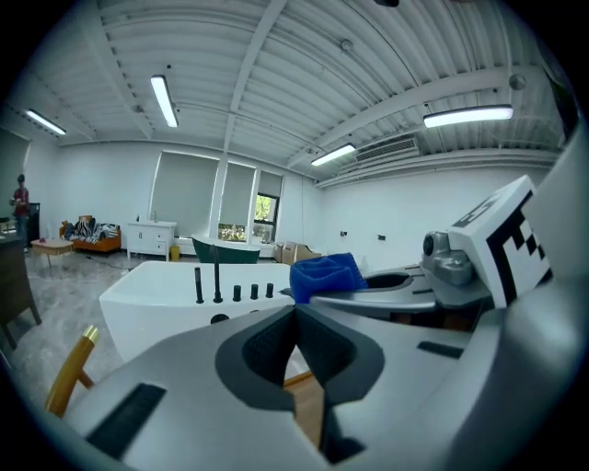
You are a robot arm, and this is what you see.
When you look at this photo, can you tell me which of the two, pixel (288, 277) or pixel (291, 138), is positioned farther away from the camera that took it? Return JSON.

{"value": "pixel (291, 138)"}

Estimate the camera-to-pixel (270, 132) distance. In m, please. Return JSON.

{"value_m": 2.47}

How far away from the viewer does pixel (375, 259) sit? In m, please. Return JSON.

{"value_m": 2.99}

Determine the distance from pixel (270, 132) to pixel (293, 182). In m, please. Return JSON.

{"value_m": 1.84}

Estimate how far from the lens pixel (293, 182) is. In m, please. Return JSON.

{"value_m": 4.18}

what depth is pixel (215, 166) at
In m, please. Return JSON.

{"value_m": 3.11}

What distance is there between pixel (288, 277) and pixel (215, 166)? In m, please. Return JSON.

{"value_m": 3.50}

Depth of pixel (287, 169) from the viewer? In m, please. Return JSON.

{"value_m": 4.04}

